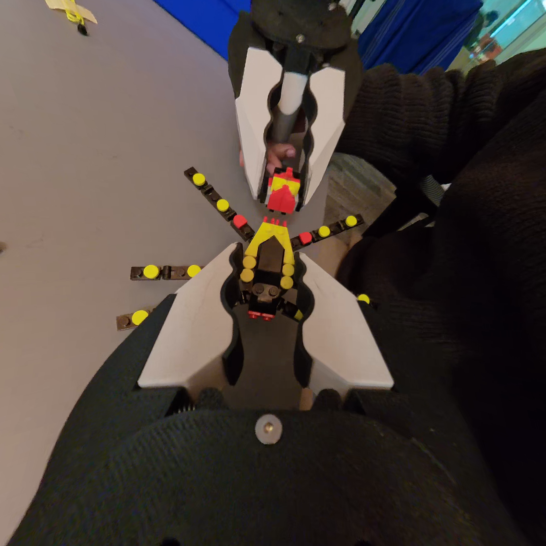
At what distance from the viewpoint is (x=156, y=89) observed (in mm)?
225

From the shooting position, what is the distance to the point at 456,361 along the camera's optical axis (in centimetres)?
17.2

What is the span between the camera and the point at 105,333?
128mm

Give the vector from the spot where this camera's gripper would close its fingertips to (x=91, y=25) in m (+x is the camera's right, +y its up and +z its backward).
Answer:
(-0.169, 0.217, -0.061)

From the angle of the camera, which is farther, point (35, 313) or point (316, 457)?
point (35, 313)

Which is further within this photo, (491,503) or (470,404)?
(470,404)

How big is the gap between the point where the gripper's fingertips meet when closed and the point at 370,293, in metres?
0.14

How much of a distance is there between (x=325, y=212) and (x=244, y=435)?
1679 mm

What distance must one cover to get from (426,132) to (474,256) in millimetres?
180

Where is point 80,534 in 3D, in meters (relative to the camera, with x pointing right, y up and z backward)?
(-0.031, -0.043, -0.037)

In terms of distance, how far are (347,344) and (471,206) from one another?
19.7 cm

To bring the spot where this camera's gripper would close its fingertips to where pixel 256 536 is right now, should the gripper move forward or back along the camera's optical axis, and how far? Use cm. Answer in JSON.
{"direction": "back", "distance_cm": 11.5}

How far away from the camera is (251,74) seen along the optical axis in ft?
0.49

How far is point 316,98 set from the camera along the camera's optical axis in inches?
6.07

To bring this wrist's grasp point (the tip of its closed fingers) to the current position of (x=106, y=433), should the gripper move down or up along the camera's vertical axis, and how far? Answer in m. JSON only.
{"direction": "down", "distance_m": 0.051}

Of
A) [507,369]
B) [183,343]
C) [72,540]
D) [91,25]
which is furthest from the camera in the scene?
[91,25]

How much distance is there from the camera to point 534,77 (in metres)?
0.22

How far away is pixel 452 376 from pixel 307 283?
156mm

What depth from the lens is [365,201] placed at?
6.637ft

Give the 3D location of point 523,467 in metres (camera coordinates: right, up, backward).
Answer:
(0.140, -0.109, -0.128)

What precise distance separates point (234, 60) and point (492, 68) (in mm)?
298

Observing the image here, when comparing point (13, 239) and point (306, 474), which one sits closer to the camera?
point (306, 474)

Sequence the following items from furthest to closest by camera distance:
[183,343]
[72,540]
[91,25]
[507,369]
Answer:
1. [91,25]
2. [507,369]
3. [183,343]
4. [72,540]

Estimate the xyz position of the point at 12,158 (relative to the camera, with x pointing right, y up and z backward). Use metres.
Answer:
(-0.157, 0.069, -0.138)

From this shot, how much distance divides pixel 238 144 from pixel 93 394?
0.868ft

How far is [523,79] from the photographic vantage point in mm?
227

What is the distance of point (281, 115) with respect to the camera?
0.633 ft
